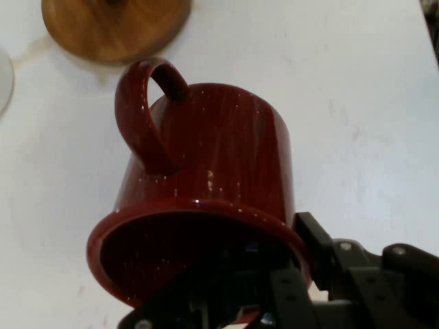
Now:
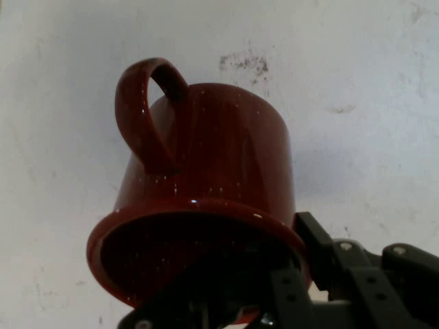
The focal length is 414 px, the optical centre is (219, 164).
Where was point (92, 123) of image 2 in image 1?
[82, 198]
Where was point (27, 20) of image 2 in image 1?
[35, 106]
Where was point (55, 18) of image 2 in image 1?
[61, 106]
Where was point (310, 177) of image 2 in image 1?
hidden
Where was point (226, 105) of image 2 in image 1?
moved
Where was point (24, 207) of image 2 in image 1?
[11, 272]
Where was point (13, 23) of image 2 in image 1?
[22, 107]
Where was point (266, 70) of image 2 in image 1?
hidden
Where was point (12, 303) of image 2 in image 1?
out of view
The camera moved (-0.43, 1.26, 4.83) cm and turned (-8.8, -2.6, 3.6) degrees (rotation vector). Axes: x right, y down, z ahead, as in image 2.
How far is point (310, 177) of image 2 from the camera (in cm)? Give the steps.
Match in image 1: hidden, so can't triangulate
Depth ≈ 27.3 cm
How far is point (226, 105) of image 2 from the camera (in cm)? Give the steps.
Match in image 1: it moved, so can't triangulate
Depth ≈ 17.5 cm
